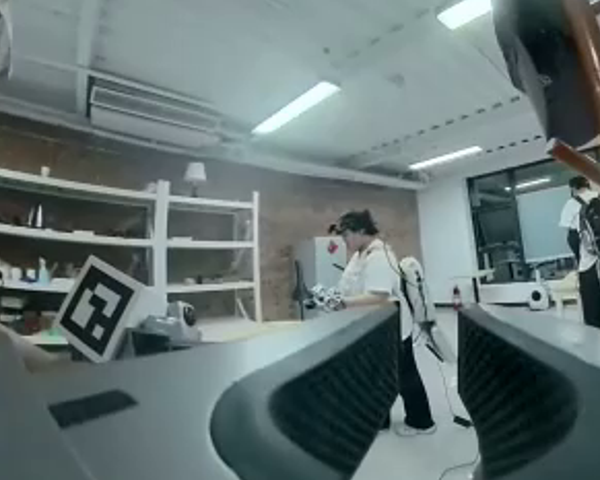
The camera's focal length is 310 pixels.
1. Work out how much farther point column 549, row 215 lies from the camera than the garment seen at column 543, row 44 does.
3.70 metres
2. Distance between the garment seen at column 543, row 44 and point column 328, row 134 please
4.06 metres
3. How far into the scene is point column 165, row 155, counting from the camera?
3.91 metres
